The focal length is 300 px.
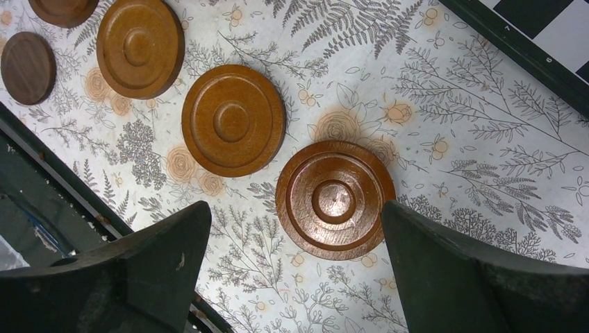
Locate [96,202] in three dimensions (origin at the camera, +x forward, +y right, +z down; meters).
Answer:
(0.372, -0.252, 0.040)

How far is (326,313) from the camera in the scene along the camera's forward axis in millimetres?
293

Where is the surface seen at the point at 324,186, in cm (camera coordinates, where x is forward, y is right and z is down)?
(27.5, 2.5, 1.5)

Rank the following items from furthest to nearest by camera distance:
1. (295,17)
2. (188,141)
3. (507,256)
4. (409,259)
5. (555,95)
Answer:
(188,141) > (295,17) > (555,95) > (409,259) > (507,256)

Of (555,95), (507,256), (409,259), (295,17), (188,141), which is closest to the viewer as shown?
(507,256)

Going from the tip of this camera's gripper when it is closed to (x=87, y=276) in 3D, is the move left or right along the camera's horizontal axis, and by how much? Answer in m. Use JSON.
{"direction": "left", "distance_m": 0.044}

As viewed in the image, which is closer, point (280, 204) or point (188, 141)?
point (280, 204)

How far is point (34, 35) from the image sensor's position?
0.368 meters

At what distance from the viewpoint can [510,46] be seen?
0.212 metres

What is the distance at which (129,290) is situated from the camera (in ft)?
0.255

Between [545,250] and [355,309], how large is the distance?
16.4cm

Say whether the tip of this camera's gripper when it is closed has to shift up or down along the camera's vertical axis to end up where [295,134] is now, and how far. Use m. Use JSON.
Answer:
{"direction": "up", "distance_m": 0.052}

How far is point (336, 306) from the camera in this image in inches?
11.39

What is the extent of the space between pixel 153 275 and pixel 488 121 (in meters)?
0.257

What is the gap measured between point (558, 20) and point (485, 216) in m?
0.148

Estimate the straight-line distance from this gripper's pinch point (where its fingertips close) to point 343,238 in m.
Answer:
0.137

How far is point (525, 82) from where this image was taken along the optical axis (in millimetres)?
229

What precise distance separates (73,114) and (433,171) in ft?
1.354

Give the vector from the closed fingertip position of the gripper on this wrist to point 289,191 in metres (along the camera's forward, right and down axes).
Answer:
(0.132, -0.006, 0.002)

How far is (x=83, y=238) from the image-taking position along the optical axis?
1.241ft

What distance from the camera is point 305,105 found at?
0.922 feet

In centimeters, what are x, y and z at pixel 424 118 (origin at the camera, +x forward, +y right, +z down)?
(25.2, 10.7, -4.3)

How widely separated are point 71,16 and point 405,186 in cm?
41.0

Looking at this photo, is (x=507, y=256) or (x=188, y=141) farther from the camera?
(x=188, y=141)

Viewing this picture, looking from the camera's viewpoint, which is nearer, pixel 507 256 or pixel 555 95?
pixel 507 256

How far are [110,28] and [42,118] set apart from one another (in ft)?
0.532

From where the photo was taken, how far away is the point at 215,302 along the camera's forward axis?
0.330 metres
